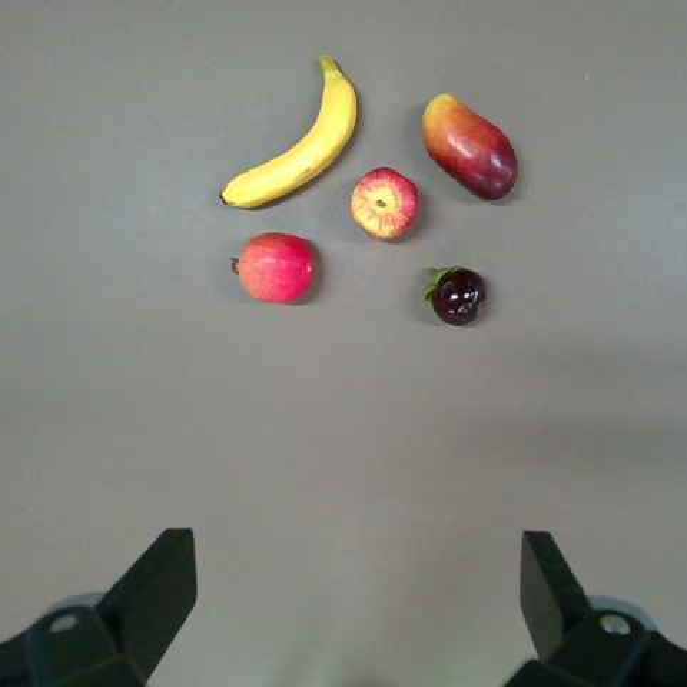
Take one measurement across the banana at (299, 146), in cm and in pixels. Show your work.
Physical size: about 16.6 cm
Edge pixels: (255, 207), (348, 80)
Size in pixels = sqrt((348 - 255)^2 + (207 - 80)^2) = 157 px
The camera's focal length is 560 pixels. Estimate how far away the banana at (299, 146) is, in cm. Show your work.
Depth = focal length * physical size / size in pixels = 560 * 16.6 / 157 = 59.2 cm
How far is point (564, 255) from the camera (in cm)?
61.4
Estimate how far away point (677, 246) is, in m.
0.604
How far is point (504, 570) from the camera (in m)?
0.671
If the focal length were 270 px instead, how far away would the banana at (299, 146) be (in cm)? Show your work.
Depth = focal length * physical size / size in pixels = 270 * 16.6 / 157 = 28.5 cm
